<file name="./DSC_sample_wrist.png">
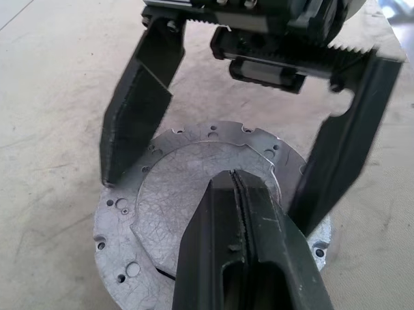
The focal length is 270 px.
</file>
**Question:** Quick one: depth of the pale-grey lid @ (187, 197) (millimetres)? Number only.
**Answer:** 110

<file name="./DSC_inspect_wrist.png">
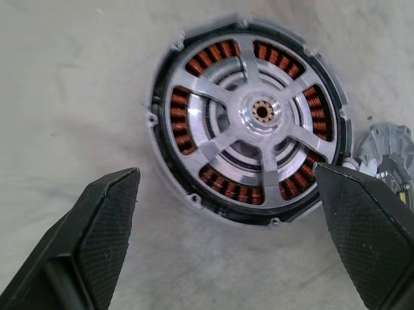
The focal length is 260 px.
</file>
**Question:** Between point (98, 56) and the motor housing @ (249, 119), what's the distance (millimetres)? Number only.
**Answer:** 74

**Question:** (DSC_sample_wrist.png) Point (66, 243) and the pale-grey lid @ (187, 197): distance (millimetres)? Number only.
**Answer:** 64

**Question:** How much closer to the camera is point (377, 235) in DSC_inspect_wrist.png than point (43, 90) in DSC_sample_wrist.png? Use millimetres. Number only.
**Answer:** 126

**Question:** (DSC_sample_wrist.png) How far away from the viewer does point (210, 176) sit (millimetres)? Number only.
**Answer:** 116

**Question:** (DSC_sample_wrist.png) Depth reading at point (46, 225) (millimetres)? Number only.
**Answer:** 128

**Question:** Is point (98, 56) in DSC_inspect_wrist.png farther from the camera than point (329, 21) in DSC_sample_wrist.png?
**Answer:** Yes.

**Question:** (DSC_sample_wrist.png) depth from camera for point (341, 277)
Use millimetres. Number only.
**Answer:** 107

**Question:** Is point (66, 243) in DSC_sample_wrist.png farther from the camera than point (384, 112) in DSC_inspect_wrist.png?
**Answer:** No.

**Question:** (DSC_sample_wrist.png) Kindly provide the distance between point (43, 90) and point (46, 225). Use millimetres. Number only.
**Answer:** 109

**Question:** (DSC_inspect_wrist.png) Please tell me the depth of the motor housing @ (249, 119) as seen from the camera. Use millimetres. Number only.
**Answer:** 107

